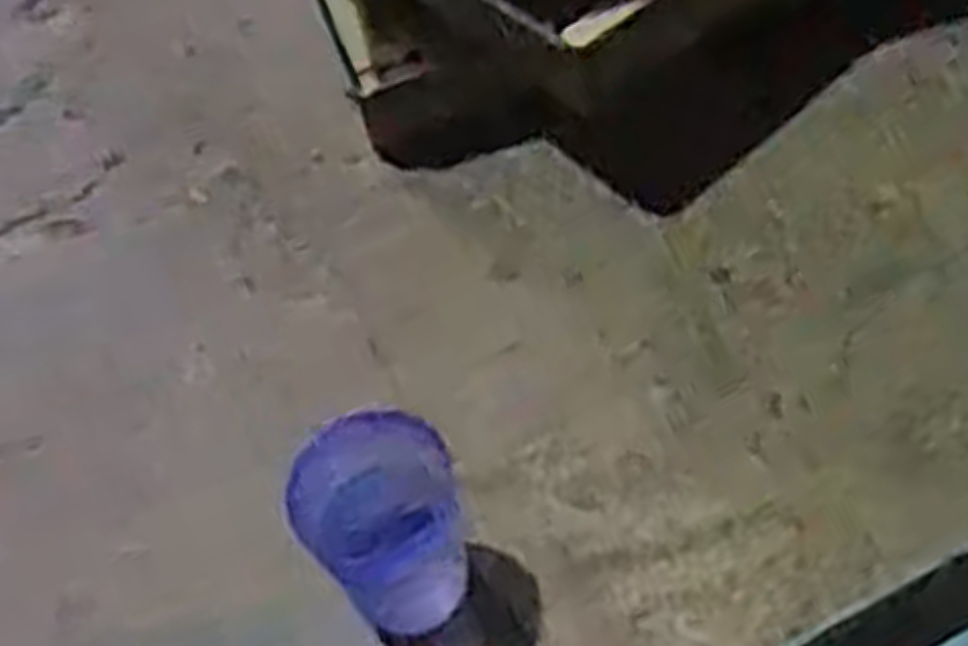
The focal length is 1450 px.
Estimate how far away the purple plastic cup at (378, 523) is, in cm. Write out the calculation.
Opposite edges: (379, 410), (381, 637)
Real span ≈ 11.1 cm
Span in the image = √((381 − 379)² + (637 − 410)²) = 227 px
Distance = focal length × real span ÷ span in the image = 1450 × 11.1 ÷ 227 = 70.9 cm
